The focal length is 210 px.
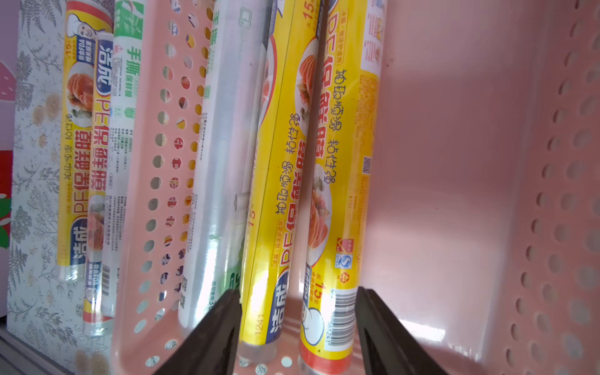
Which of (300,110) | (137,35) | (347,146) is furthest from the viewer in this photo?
(137,35)

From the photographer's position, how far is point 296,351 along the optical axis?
0.175m

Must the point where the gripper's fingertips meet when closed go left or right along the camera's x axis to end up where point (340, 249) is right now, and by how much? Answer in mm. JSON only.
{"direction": "right", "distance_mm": 27}

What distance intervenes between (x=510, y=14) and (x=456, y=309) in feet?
0.627

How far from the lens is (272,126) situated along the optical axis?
0.508ft

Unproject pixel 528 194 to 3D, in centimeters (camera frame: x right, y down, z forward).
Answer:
(14.3, 0.6, 12.9)

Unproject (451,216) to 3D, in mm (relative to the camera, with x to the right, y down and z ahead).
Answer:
(112, 21, 152)

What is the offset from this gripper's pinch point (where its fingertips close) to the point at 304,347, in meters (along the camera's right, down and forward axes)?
(0.005, 0.053, 0.049)

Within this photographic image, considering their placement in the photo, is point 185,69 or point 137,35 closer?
point 185,69

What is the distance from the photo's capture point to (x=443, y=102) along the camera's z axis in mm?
153

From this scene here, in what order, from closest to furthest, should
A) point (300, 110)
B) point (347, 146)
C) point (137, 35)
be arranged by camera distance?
point (347, 146)
point (300, 110)
point (137, 35)

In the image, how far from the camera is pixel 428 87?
0.157m

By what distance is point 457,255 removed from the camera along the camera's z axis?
151 millimetres

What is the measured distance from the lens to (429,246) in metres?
0.157

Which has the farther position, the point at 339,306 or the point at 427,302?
the point at 427,302

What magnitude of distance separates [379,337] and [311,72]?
0.507ft

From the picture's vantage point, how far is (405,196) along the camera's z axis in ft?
0.532

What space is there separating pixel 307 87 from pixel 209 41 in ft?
0.330

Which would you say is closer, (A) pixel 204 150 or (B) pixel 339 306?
(B) pixel 339 306

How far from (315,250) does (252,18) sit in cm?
17.1

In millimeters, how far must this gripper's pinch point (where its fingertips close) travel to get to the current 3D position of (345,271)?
48

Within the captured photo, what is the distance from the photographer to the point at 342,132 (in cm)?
13.2

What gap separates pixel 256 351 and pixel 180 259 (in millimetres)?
95

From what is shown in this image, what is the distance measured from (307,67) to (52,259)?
0.460 m

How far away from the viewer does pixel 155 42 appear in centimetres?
14.6

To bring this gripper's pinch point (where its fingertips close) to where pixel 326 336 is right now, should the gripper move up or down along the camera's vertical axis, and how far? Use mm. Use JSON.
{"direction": "down", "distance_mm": 41}

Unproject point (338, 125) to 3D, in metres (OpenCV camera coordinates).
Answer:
(0.027, -0.035, 0.133)
